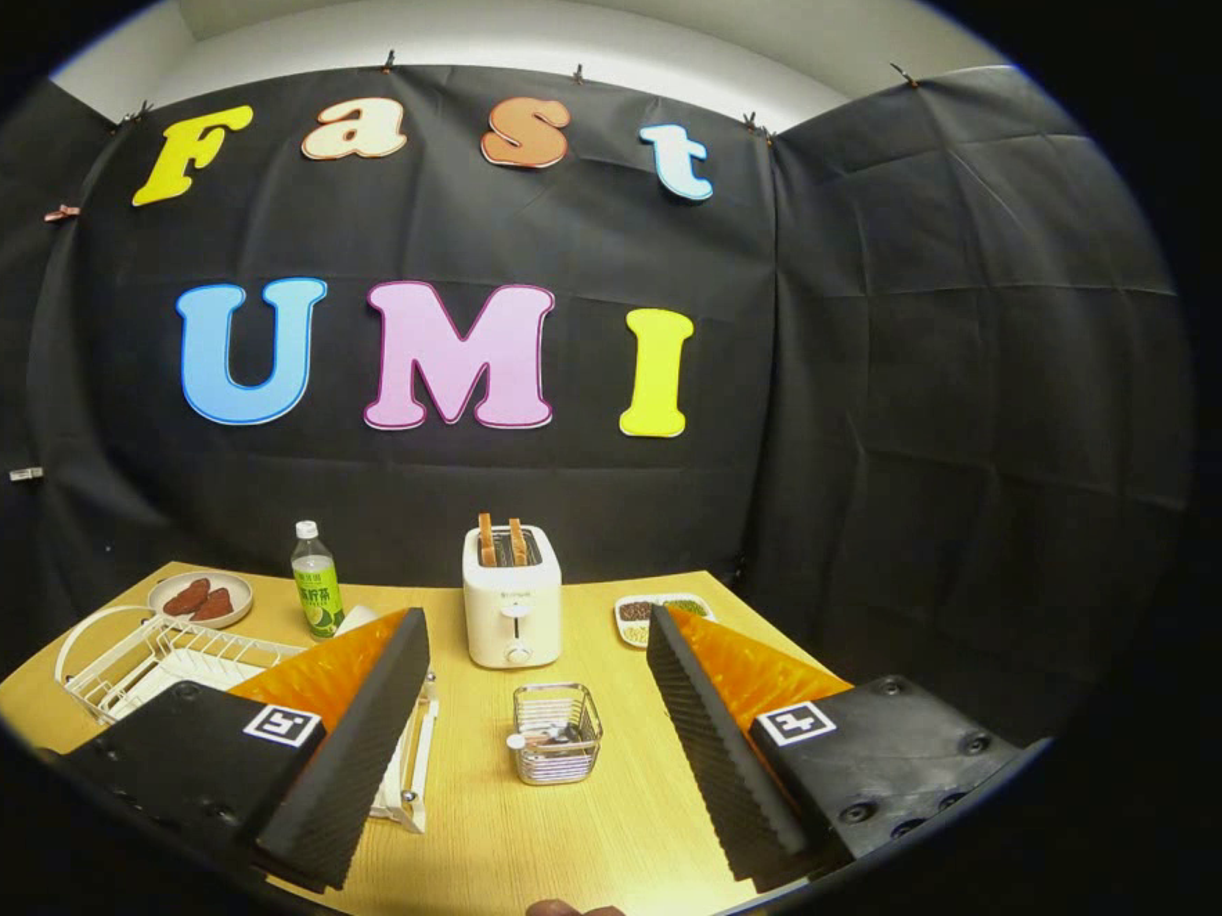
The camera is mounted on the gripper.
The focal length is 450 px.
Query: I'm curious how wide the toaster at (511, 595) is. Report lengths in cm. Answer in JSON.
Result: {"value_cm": 11.5}
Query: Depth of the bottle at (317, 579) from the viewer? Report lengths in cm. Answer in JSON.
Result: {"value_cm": 50.5}
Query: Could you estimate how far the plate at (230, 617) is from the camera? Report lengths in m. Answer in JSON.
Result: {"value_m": 0.497}
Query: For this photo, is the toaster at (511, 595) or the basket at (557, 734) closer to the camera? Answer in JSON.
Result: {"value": "basket"}
